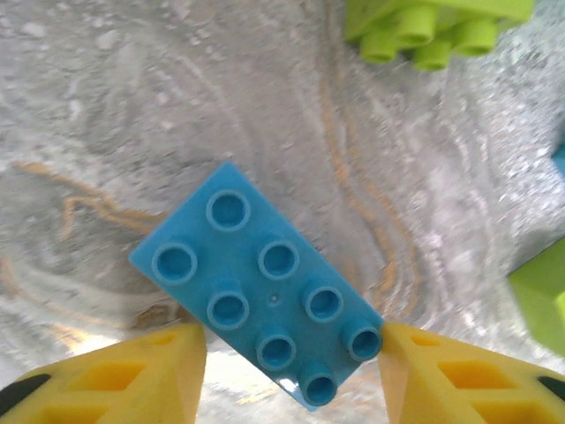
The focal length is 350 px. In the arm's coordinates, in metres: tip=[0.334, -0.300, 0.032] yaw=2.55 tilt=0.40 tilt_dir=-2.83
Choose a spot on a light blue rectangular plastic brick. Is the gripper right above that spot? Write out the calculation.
Light blue rectangular plastic brick: at (265, 283)
Where the gripper would land: (291, 342)
Gap right in the image: about -0.008 m
Gap up in the image: about 0.020 m
Image right, in the arm's axes = (cos(yaw), sin(yaw)) = (cos(2.55), sin(2.55)) = (-0.830, 0.558)
Image up, in the arm's axes = (-sin(yaw), cos(yaw)) = (-0.558, -0.830)
Move = gap right * image right + gap up * image up = -0.008 * (-0.830, 0.558) + 0.020 * (-0.558, -0.830) = (-0.005, -0.021) m
Goal = tip + move = (0.334, -0.300) + (-0.005, -0.021) = (0.329, -0.321) m
Length of the move = sqrt((-0.005)^2 + (-0.021)^2) = 0.022 m
Lined up (within 0.02 m)? 0.022 >= 0.02, so no
